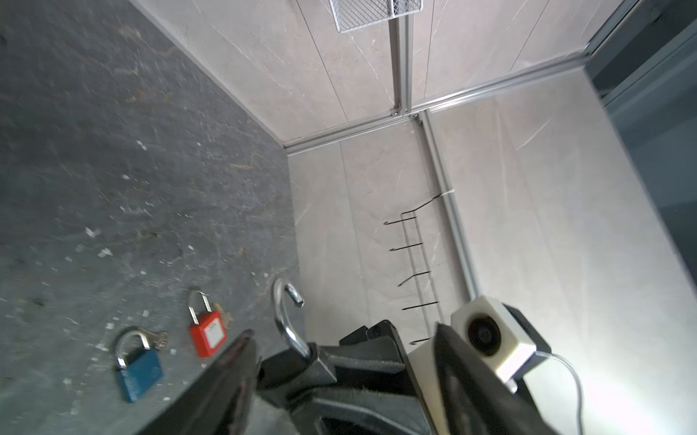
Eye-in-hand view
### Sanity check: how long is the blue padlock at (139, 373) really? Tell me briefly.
close to 2.5 in

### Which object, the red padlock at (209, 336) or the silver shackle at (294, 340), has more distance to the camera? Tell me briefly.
The red padlock, I'd say.

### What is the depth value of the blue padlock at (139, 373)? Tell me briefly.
Close to 10.3 in.

